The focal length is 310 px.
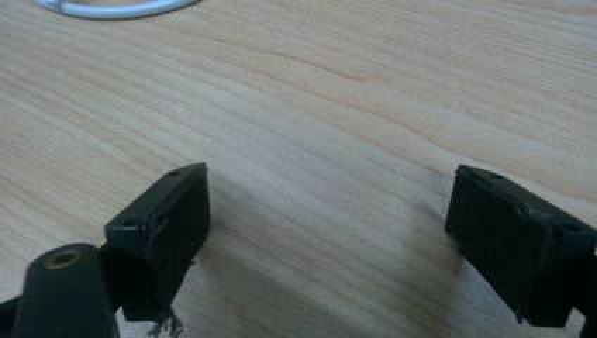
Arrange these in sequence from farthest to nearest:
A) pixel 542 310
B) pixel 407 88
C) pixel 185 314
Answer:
1. pixel 407 88
2. pixel 185 314
3. pixel 542 310

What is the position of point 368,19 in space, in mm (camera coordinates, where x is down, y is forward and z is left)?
(-80, 163, -37)

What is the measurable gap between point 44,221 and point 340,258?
129 millimetres

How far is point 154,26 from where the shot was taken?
17.4cm

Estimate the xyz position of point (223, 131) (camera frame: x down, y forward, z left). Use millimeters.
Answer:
(-17, 139, 34)

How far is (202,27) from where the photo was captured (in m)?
0.167

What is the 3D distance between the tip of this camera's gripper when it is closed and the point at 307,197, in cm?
1.9

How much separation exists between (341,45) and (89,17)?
15.0cm

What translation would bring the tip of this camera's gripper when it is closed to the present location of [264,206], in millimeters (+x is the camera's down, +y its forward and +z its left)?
(9, 16, 23)

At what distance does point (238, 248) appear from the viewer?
12.3 cm

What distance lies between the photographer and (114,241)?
0.066m

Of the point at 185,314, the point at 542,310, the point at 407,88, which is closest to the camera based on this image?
the point at 542,310

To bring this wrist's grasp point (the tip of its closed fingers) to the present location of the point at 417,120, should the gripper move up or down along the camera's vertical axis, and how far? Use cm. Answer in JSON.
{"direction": "up", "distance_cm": 2.8}

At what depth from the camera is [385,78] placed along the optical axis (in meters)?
0.145

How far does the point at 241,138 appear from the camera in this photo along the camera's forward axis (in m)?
0.138

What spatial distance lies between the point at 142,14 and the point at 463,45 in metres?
0.178

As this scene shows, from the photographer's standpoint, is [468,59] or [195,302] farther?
[468,59]

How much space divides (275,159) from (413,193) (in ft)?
0.198

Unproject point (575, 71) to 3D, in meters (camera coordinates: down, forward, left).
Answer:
(-0.046, 0.144, -0.131)

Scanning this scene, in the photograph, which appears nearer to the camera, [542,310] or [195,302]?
[542,310]

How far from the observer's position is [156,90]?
15.3 centimetres

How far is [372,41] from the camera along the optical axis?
6.12 inches

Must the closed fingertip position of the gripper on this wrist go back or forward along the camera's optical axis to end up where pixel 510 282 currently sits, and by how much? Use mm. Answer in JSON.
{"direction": "back", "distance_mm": 38}

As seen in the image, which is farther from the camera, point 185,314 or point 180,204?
point 185,314

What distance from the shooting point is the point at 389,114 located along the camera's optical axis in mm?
138

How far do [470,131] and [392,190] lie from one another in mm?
44

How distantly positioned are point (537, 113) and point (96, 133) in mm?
204
